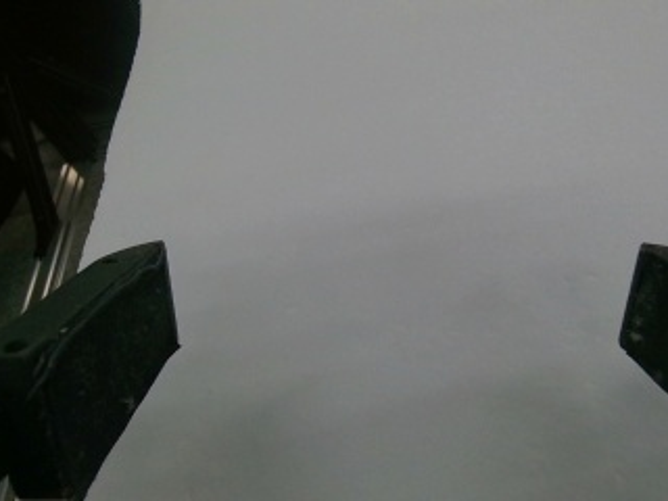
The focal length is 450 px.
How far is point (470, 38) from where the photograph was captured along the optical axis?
0.205 metres

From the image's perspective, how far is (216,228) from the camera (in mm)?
170

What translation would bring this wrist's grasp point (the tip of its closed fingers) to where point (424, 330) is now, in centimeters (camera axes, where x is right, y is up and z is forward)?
(1.3, -2.2, 2.2)

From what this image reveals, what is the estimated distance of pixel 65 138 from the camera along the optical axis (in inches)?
46.81

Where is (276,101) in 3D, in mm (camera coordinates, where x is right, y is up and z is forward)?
(-26, 67, 205)

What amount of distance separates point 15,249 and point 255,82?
4.016 ft

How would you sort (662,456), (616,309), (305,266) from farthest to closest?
(305,266) > (616,309) > (662,456)

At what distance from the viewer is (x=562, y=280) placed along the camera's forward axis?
0.438 feet

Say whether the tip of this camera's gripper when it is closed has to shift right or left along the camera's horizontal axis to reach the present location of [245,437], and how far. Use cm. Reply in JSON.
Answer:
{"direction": "left", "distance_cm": 3.9}

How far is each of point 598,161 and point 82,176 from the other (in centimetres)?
144.4

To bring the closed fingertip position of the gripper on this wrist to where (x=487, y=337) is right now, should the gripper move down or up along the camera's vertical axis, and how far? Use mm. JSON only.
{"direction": "down", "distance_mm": 23}

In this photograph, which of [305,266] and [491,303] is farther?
[305,266]

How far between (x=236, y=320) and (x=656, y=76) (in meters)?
0.183

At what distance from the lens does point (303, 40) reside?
0.228 meters

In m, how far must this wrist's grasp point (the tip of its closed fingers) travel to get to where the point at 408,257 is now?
0.038

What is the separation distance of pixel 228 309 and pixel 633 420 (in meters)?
0.119

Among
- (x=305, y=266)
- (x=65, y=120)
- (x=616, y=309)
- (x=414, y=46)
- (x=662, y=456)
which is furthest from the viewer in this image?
(x=65, y=120)

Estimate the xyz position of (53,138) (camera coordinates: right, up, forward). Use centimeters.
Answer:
(-71.8, 28.6, 118.1)

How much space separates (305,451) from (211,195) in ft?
0.341

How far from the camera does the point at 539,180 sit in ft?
0.507

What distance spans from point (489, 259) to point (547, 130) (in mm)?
62

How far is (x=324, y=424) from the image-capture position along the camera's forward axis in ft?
0.408

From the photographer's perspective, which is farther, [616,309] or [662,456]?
[616,309]

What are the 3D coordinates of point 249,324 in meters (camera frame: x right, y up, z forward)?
(-0.027, -0.024, 0.146)

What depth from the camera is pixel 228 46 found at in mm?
236

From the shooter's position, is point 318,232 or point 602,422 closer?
point 602,422

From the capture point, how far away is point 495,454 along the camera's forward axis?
112mm
